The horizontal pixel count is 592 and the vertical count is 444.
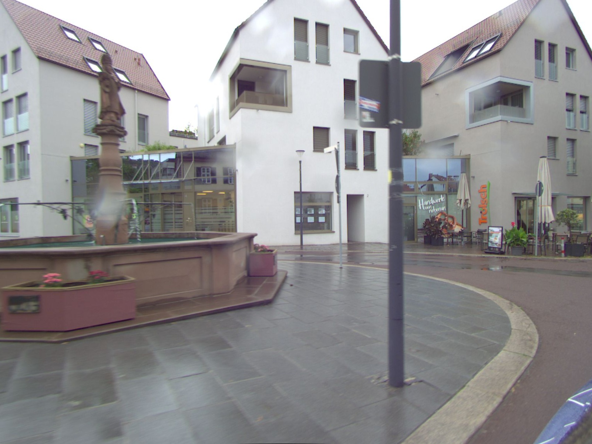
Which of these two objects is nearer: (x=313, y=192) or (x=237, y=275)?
(x=237, y=275)

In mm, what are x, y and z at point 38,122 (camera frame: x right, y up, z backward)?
(-15570, 5812, -21712)

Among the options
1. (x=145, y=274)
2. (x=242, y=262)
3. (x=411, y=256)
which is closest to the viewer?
(x=145, y=274)

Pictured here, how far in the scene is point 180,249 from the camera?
19.5 ft

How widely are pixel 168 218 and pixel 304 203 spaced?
861cm

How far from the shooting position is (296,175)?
20476 millimetres

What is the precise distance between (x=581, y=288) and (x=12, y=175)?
100ft

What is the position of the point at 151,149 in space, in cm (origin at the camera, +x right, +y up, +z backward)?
(-910, 438, -2276)

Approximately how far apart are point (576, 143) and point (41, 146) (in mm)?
34261

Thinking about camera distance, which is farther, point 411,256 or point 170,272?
point 411,256

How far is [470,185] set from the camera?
24.0 meters

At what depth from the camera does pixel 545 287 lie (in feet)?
26.4

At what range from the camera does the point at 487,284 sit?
329 inches

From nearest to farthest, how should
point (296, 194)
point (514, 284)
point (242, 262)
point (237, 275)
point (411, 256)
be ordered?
point (237, 275) < point (242, 262) < point (514, 284) < point (411, 256) < point (296, 194)

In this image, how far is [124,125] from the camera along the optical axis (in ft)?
25.8

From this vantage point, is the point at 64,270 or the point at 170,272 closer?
the point at 64,270

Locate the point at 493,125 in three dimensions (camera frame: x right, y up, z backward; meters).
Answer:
(11.93, 5.60, -22.57)

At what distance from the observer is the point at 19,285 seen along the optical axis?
459cm

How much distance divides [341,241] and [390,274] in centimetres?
1214

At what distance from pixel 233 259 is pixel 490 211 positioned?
20757 mm

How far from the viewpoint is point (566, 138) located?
24.3m

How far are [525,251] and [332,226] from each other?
9.50 meters

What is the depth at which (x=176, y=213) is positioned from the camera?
71.3 ft
